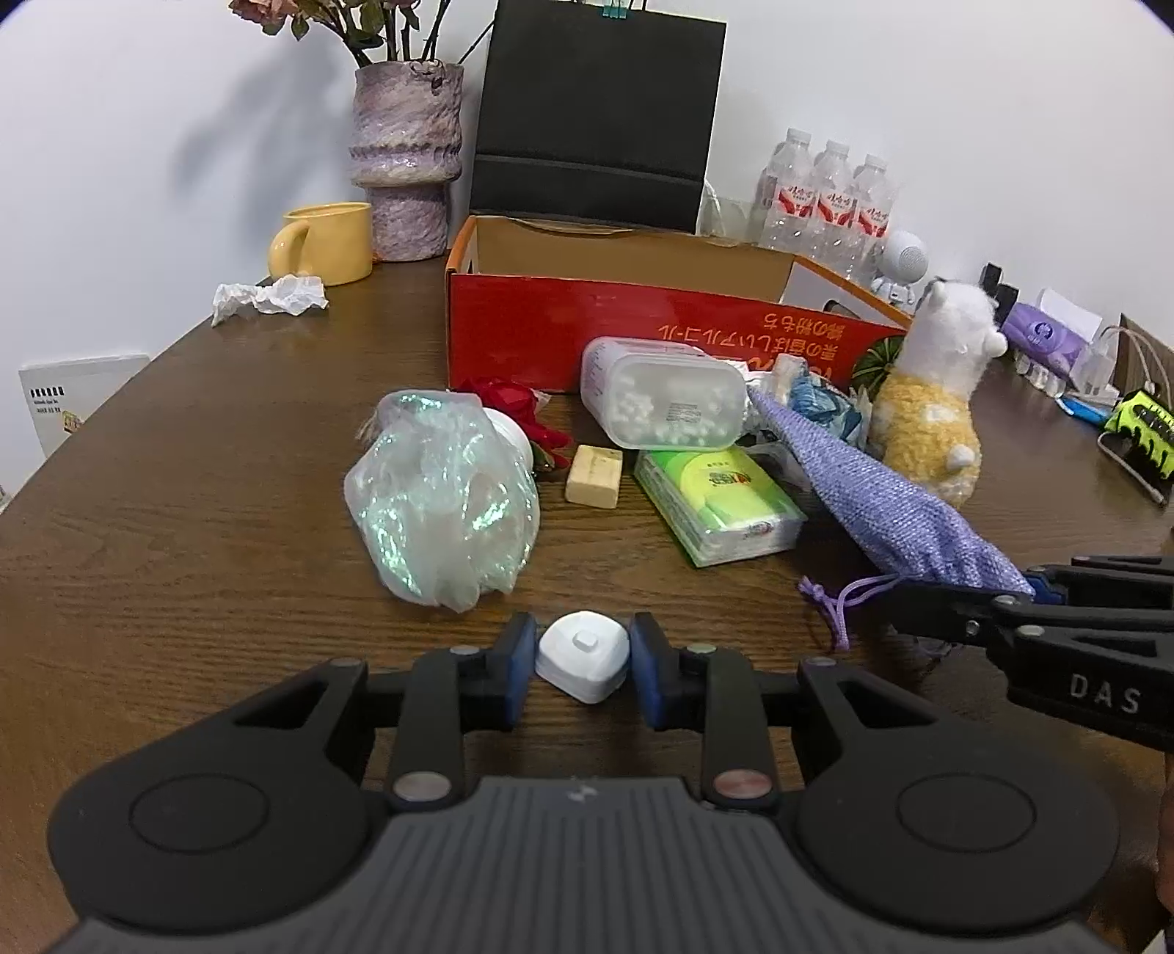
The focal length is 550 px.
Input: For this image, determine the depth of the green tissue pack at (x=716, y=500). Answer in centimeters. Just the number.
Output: 21.7
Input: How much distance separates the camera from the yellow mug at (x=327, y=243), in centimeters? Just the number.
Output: 46.0
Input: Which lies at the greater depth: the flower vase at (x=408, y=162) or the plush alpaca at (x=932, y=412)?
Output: flower vase
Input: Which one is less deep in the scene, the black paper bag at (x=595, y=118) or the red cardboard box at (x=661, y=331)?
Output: red cardboard box
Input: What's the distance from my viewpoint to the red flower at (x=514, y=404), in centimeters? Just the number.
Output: 23.0
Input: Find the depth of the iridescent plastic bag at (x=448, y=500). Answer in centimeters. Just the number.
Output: 15.4
